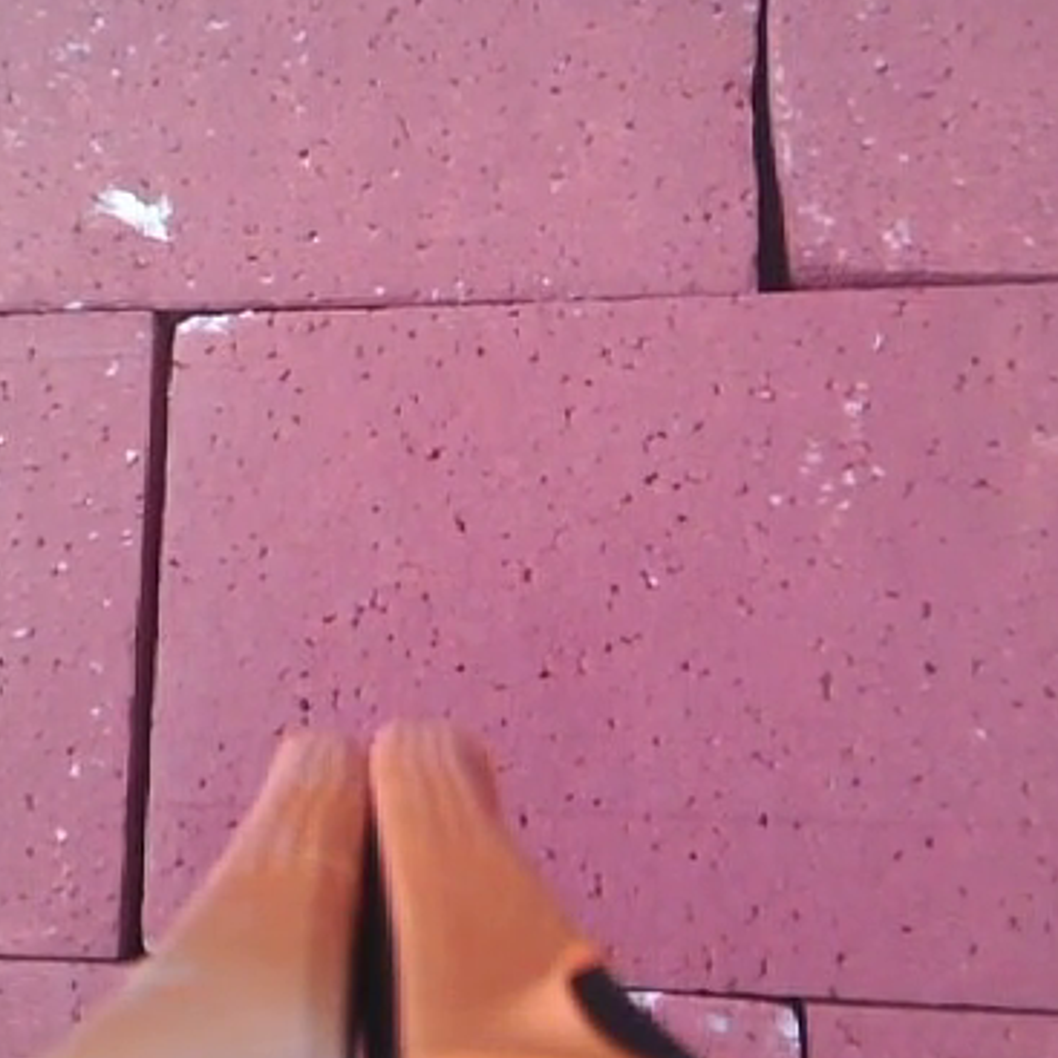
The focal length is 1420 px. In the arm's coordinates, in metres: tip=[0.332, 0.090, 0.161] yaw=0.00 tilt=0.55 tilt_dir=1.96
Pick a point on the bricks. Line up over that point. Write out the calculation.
Bricks: pixel (733, 603)
Where the gripper would land: (533, 754)
Gap right in the picture ≈ 0.034 m
Gap up in the picture ≈ 0.026 m
Picture right, in the arm's axes = (cos(yaw), sin(yaw)) = (cos(0.00), sin(0.00)) = (1.000, 0.000)
Picture up, in the arm's axes = (-sin(yaw), cos(yaw)) = (0.000, 1.000)
Move = gap right * picture right + gap up * picture up = 0.034 * (1.000, 0.000) + 0.026 * (0.000, 1.000) = (0.034, 0.026) m
New position = tip + move = (0.332, 0.090) + (0.034, 0.026) = (0.366, 0.116) m
Distance to move = sqrt(0.034^2 + 0.026^2) = 0.043 m
Lined up before the move (within 0.02 m)? 0.043 >= 0.02, so no
